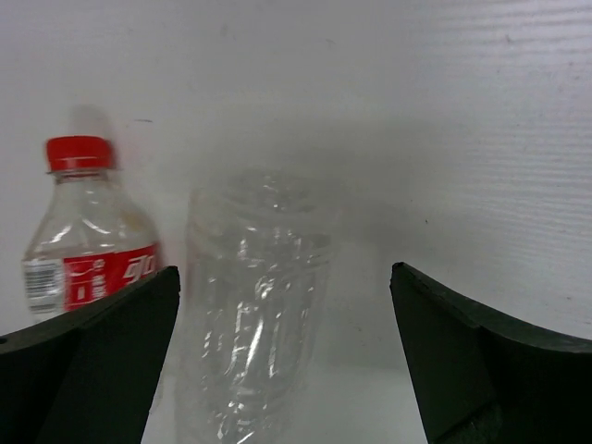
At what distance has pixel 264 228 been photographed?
0.622 feet

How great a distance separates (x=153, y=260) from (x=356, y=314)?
0.385 ft

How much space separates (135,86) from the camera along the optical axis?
191 millimetres

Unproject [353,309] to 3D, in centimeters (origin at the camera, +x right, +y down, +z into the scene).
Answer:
(2.8, 4.3, 18.5)

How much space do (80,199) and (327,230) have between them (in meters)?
0.134

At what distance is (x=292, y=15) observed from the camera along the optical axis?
0.502 ft

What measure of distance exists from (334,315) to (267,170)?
0.269ft

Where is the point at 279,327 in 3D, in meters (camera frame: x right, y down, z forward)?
(-0.010, 0.058, 0.205)

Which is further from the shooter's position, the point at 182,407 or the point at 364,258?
the point at 182,407

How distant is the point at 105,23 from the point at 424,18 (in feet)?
0.512

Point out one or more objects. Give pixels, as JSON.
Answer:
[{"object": "clear white-capped bottle", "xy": [252, 296]}]

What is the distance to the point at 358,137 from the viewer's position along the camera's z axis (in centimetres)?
15.9

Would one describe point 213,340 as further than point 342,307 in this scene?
Yes

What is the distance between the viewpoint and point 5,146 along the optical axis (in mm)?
239

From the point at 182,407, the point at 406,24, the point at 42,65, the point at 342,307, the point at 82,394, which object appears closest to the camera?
the point at 82,394

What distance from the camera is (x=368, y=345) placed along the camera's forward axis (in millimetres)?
189

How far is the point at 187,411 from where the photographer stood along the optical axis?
0.848ft

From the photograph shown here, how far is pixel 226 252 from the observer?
203 millimetres
